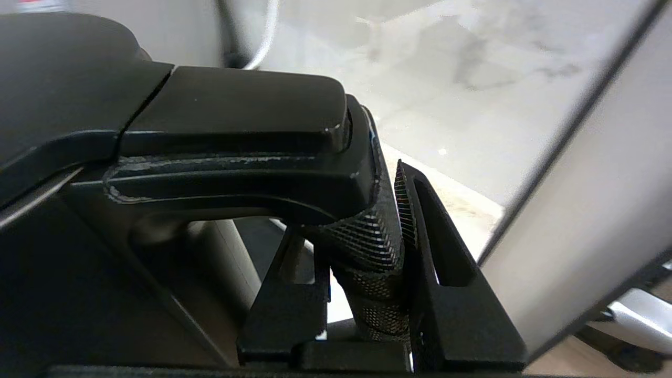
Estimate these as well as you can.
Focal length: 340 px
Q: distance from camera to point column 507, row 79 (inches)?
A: 14.3 inches
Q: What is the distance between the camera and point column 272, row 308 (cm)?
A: 7.6 centimeters
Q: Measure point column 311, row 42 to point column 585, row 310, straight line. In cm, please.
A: 54.5 centimeters
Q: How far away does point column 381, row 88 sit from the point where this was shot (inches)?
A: 19.3 inches
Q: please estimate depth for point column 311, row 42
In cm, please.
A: 53.4 centimeters
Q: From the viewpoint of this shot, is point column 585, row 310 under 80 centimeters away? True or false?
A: True
